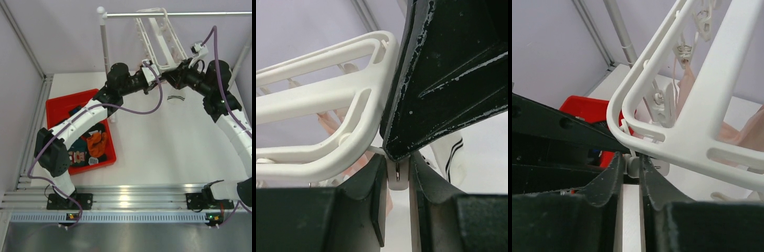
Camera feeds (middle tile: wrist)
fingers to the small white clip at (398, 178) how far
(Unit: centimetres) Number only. 2.5
